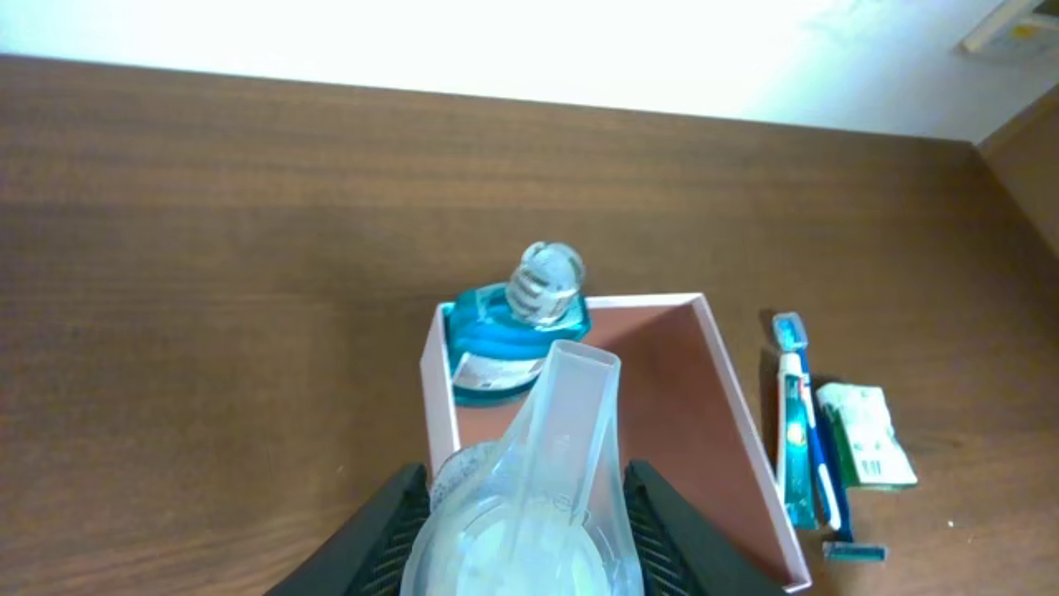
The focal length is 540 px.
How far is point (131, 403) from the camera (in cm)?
33.3
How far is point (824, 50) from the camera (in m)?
0.600
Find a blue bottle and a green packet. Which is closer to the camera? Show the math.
Blue bottle: pixel (508, 317), depth ~ 27.8 cm
Green packet: pixel (872, 461), depth ~ 43.1 cm
Compare the depths: 27.8 < 43.1
Closer to the camera: blue bottle
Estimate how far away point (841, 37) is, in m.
0.585
